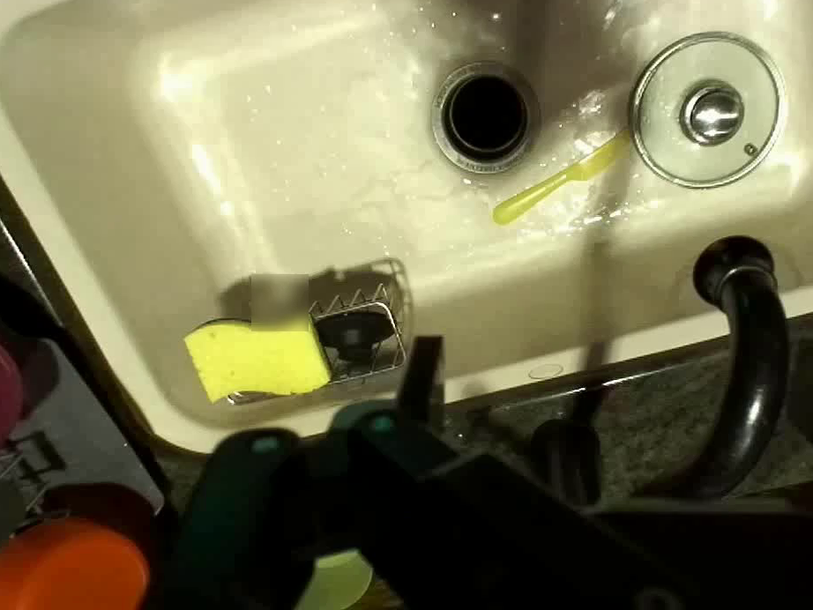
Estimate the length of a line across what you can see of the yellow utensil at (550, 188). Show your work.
Real size ≈ 16.5 cm
Endpoints: (494, 221), (629, 142)
Apparent size = √((629 − 494)² + (221 − 142)²) = 156 px
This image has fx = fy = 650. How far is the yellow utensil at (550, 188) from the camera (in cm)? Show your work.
Distance = focal length × real size / apparent size = 650 × 16.5 / 156 = 68.8 cm
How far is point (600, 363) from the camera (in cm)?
55.1
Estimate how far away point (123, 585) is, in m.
0.498
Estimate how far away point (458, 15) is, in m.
0.633
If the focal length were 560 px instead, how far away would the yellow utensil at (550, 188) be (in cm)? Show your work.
Distance = focal length × real size / apparent size = 560 × 16.5 / 156 = 59.2 cm
